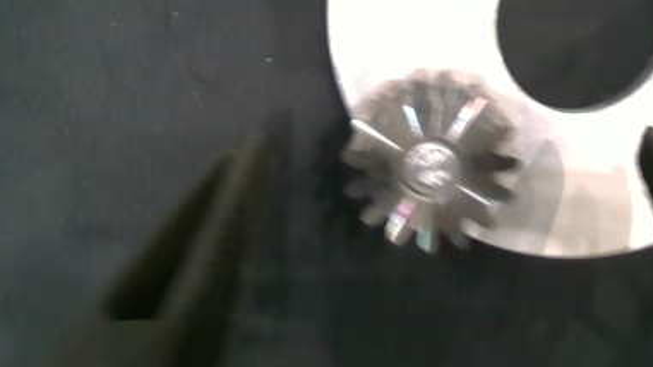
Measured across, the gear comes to 37mm.
